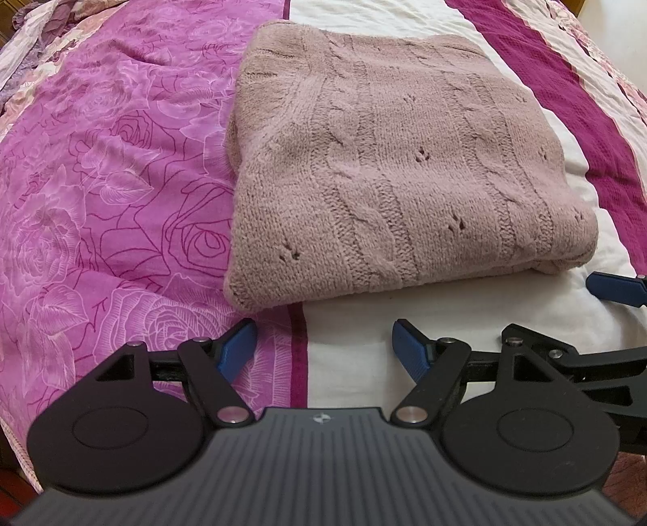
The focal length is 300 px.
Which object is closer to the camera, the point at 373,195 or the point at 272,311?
the point at 373,195

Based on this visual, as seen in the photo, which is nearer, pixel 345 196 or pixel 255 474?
pixel 255 474

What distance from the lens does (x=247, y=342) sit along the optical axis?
0.133m

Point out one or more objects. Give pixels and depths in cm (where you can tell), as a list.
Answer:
- dusty-pink cable-knit sweater (387, 170)
- magenta rose-print panel (101, 182): 18.3 cm

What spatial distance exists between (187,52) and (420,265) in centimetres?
33.5

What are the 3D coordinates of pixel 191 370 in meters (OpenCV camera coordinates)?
(-0.037, 0.033, 0.075)

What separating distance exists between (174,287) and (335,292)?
0.317 feet

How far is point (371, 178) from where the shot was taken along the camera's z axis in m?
0.140

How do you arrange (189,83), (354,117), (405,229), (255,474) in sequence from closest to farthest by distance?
1. (255,474)
2. (405,229)
3. (354,117)
4. (189,83)

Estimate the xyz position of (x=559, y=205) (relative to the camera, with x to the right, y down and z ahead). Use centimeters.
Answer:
(12.4, -2.6, 12.3)

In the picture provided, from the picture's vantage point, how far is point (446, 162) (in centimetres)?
15.2

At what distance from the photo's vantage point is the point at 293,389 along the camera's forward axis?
0.465 feet

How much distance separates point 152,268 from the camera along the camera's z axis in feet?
0.537

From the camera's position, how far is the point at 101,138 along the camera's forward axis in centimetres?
20.1

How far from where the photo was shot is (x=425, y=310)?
0.158 m

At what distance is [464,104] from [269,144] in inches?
4.98

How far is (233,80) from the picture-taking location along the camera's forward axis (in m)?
0.230

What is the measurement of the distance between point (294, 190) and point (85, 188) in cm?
18.1
